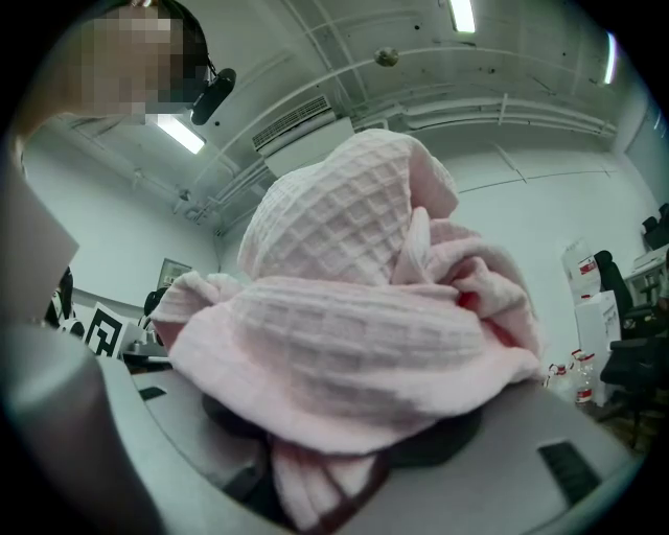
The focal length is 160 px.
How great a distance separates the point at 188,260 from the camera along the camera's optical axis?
200.9 cm

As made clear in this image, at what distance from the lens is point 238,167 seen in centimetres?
178.8

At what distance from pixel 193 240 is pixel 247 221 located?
39.80 inches

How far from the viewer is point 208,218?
7.430 ft

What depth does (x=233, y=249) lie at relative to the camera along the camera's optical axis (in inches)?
96.08

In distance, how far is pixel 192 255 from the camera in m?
2.092

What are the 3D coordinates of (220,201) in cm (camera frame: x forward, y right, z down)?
(202.7, -181.0, -105.8)

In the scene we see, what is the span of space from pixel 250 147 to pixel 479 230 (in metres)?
2.753

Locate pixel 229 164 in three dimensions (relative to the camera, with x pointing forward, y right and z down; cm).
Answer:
(169.4, -146.7, -143.7)

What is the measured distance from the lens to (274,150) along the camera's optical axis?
143.0 centimetres

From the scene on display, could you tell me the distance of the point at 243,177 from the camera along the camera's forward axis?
179.7cm

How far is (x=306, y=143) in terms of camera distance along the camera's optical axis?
4.514 ft

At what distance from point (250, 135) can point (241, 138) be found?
0.117 metres

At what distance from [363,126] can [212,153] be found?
1917mm

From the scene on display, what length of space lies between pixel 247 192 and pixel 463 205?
9.344 ft

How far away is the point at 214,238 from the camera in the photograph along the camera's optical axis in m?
2.518

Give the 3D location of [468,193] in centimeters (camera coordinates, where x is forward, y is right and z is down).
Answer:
(118.8, 129.5, -73.4)
